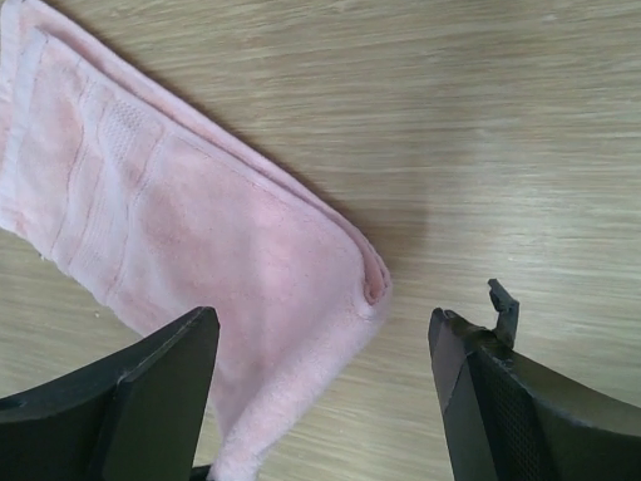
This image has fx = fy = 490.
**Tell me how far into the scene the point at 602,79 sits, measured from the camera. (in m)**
0.218 m.

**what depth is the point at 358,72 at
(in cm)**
26.7 cm.

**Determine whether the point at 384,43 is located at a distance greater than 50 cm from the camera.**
No.

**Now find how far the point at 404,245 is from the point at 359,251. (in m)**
0.030 m.

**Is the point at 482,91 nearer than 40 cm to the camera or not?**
Yes.

